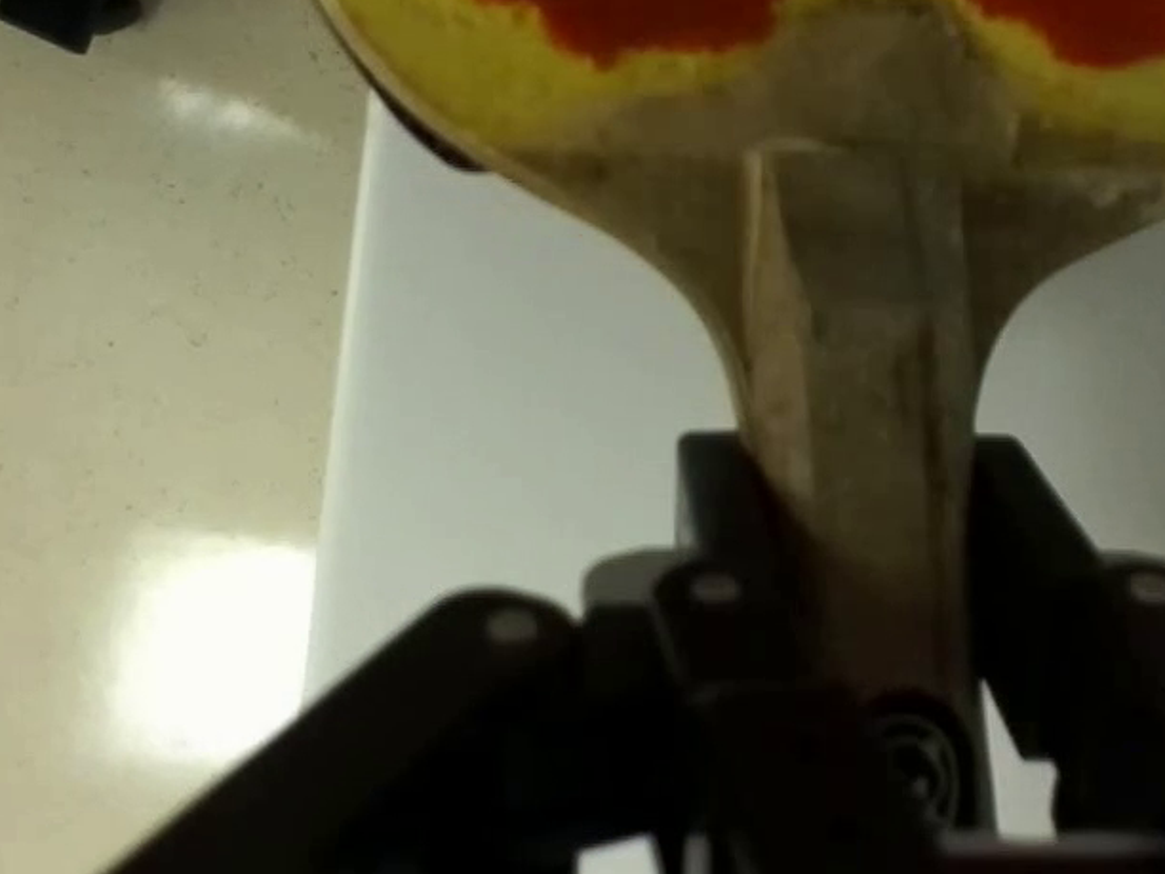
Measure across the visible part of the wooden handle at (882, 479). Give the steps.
Real size ~ 2.0 cm
Opposite edges: (768, 479), (967, 479)
Size in the image = 967 - 768 = 199 px
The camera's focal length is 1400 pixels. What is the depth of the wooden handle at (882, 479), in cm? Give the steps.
Depth = focal length * real size / size in the image = 1400 * 2.0 / 199 = 14.1 cm
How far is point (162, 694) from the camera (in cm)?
118.3
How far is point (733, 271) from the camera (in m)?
0.146
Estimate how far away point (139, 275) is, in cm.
116.1
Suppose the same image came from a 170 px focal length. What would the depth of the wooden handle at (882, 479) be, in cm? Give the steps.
Depth = focal length * real size / size in the image = 170 * 2.0 / 199 = 1.7 cm
